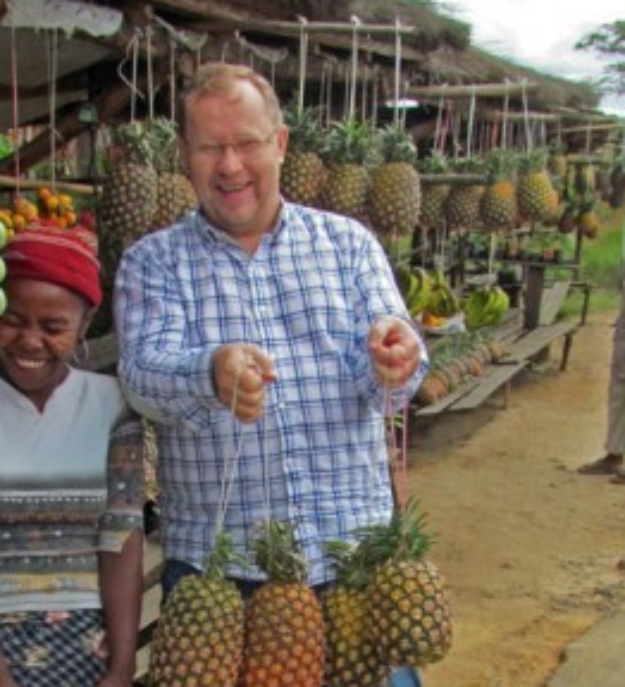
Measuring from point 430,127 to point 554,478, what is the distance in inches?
215

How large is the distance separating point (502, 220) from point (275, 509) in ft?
22.6

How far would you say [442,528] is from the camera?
685 centimetres

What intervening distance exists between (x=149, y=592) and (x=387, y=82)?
17.8 feet

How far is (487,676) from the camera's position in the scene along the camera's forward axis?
4780 millimetres

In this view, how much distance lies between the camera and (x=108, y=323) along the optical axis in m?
5.89

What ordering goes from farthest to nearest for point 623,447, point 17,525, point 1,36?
point 623,447 → point 1,36 → point 17,525

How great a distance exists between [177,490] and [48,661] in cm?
52

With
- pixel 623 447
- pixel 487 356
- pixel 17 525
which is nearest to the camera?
pixel 17 525

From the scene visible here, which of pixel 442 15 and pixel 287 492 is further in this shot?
pixel 442 15

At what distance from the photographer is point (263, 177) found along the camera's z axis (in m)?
2.57

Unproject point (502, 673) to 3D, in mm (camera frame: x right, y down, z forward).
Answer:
(844, 1468, 4804)

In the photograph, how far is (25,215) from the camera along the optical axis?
439 centimetres

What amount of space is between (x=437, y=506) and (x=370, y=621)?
4.90 m

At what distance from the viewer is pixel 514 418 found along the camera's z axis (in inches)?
403

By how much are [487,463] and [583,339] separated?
7.00 m

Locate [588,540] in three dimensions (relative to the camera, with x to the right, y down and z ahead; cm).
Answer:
(168, 121, 671)

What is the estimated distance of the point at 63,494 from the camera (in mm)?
2426

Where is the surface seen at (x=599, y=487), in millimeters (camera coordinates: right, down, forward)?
(2036, 1032, 7849)

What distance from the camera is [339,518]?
8.78ft

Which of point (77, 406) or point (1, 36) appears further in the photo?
point (1, 36)

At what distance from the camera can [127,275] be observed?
8.54 ft

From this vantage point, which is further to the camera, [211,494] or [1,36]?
[1,36]
